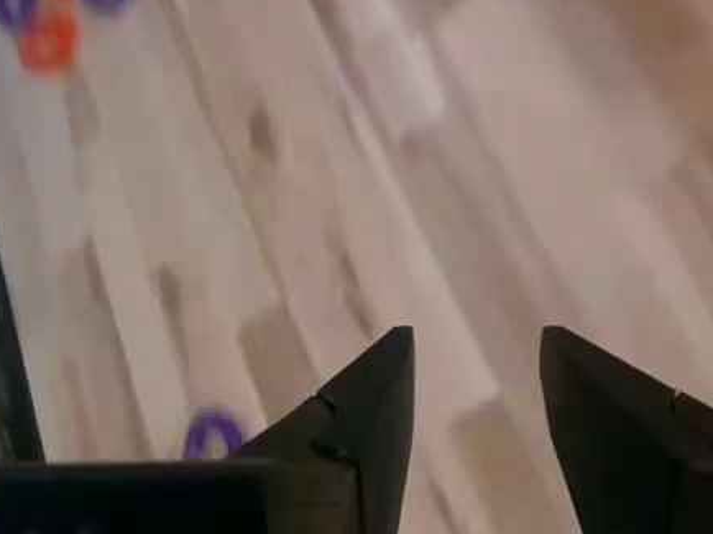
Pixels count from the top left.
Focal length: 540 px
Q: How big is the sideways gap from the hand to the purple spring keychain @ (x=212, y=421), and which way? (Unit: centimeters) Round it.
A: left 14
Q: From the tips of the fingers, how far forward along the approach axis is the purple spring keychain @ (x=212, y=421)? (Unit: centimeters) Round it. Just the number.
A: 17
